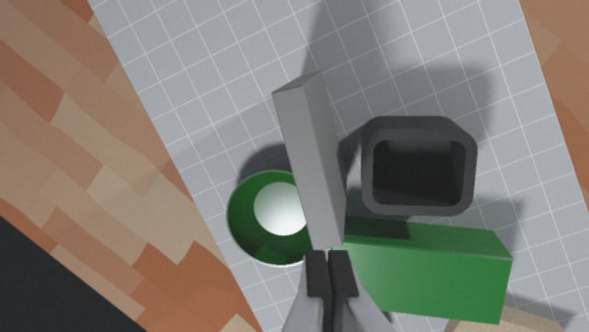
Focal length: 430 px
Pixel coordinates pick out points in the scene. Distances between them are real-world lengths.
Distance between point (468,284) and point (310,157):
7.0 inches
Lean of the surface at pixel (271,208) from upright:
90°
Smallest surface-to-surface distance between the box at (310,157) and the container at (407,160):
0.5 inches
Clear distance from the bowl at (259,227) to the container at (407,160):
1.3 inches
